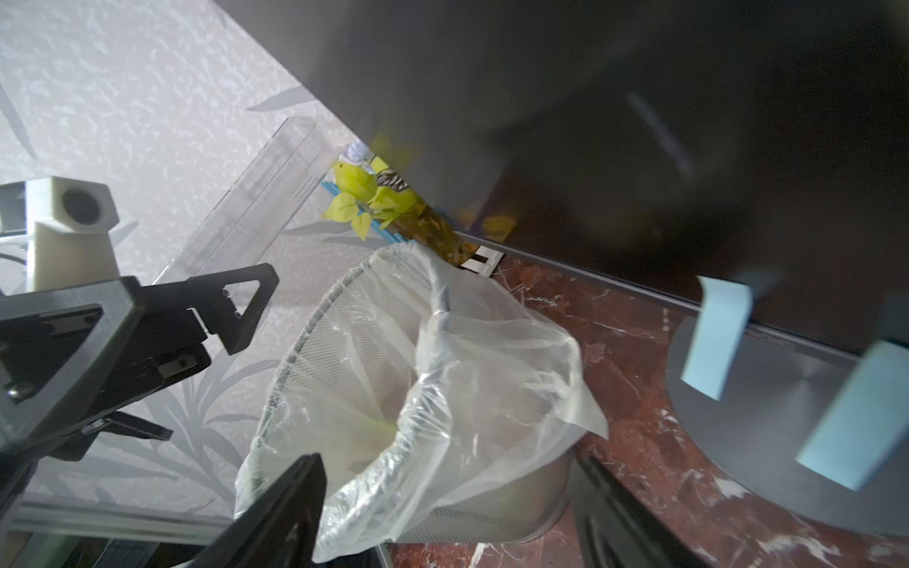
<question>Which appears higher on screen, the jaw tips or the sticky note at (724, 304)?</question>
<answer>In the camera image, the sticky note at (724, 304) appears higher than the jaw tips.</answer>
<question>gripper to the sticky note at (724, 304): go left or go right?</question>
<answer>That's right.</answer>
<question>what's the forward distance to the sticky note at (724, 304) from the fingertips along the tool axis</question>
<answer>Roughly 8.3 centimeters ahead of the tips.</answer>
